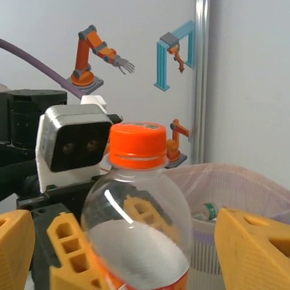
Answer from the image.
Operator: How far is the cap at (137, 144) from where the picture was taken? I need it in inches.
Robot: approximately 5.1 inches
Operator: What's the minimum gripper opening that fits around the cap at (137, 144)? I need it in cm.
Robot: approximately 2.9 centimeters
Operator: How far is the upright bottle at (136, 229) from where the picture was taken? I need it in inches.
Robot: approximately 5.0 inches
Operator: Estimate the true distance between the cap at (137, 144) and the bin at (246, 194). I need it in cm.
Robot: approximately 59.0 centimeters
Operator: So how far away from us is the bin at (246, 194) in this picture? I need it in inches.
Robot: approximately 24.6 inches
